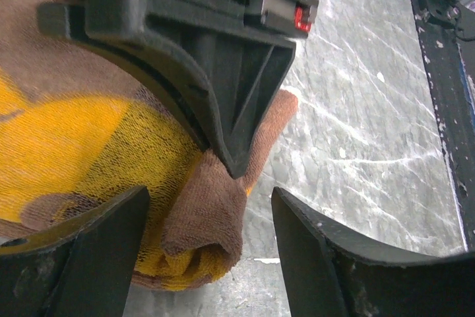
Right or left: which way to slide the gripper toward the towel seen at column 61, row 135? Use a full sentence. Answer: To reach the towel seen at column 61, row 135, the hand has to go left.
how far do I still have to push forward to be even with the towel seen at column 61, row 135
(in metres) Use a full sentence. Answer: The approach-axis offset between the TCP and the towel seen at column 61, row 135 is 0.023 metres.
